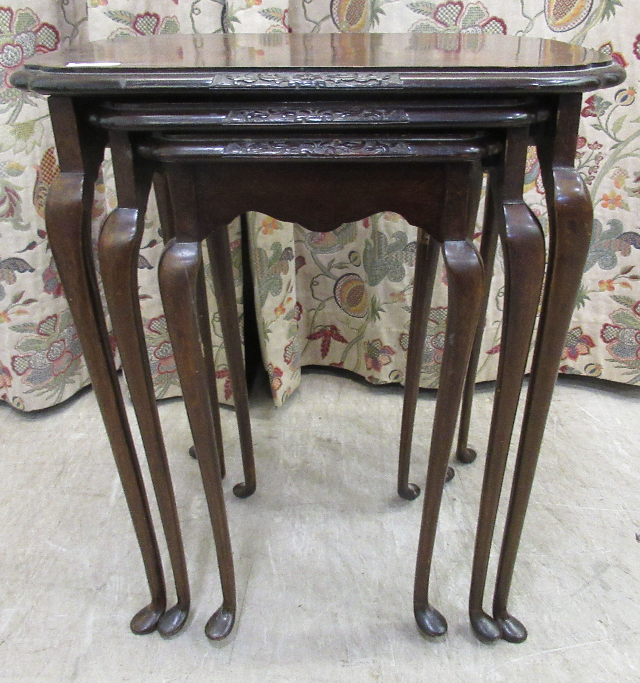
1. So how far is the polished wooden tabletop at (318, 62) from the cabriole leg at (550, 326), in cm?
32.2 centimeters
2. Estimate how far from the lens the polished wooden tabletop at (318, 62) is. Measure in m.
0.813 meters
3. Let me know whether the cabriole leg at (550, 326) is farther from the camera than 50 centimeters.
yes
